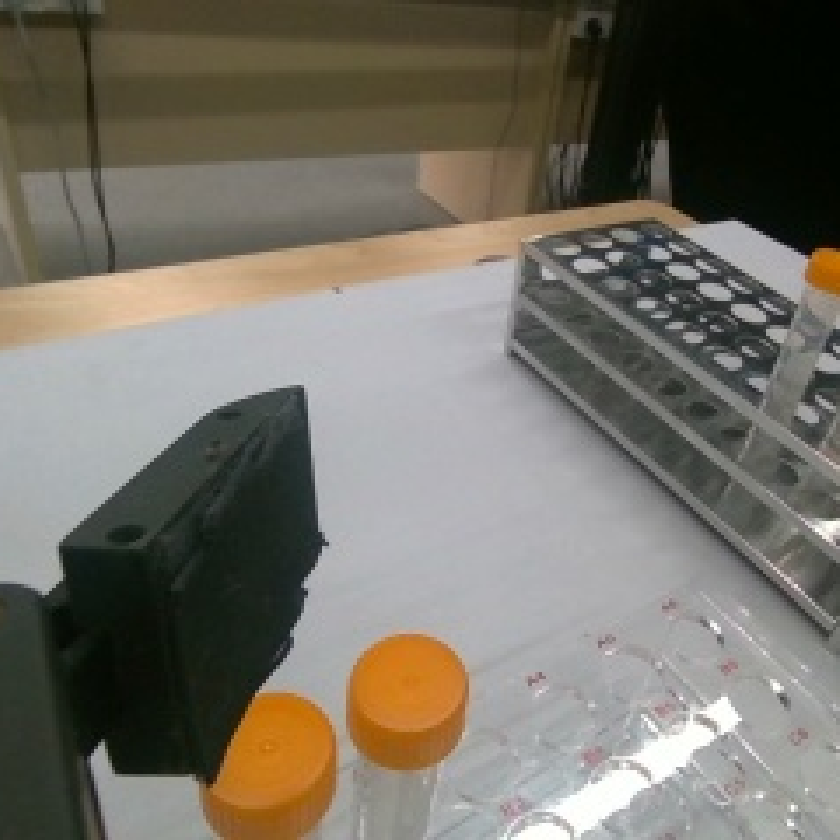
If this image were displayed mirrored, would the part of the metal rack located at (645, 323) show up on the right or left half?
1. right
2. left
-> 2
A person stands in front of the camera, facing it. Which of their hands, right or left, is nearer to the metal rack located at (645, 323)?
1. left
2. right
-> 1
